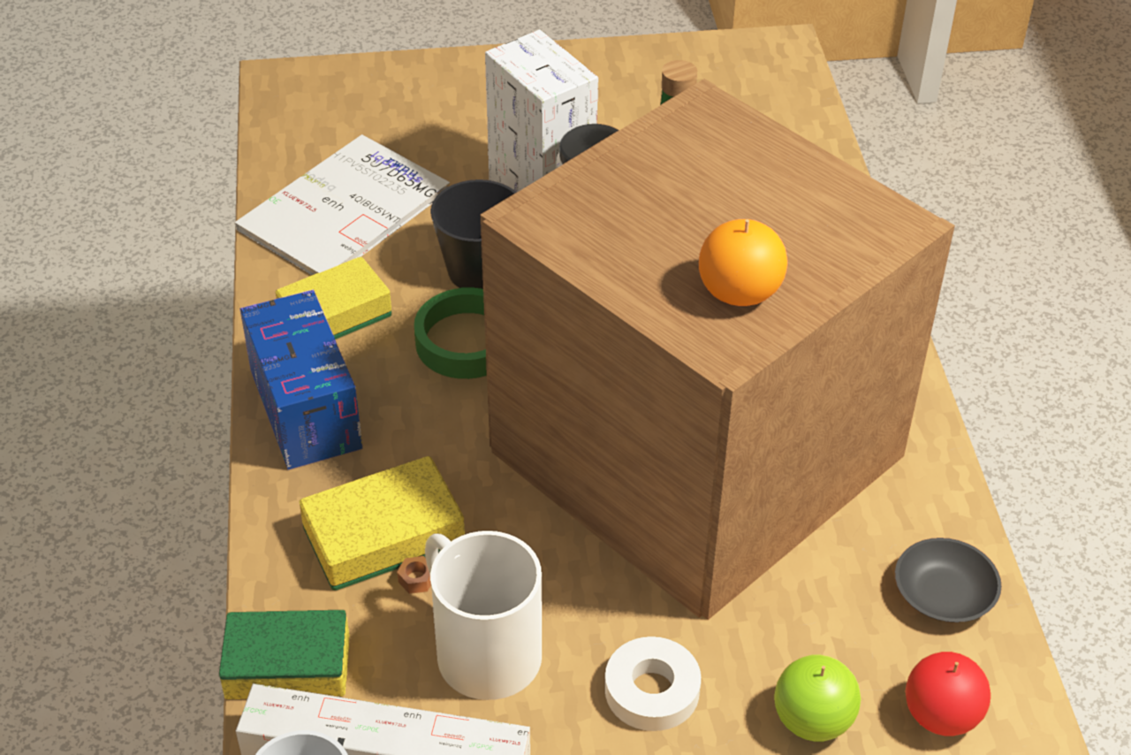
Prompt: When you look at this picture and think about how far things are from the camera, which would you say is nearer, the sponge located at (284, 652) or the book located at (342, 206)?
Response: sponge

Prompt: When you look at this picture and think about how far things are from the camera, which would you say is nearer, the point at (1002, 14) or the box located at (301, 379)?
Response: box located at (301, 379)

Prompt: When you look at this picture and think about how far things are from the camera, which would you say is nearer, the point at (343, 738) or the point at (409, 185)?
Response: point at (343, 738)

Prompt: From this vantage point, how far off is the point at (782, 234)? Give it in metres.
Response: 1.27

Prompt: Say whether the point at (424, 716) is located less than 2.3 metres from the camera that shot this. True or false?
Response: true

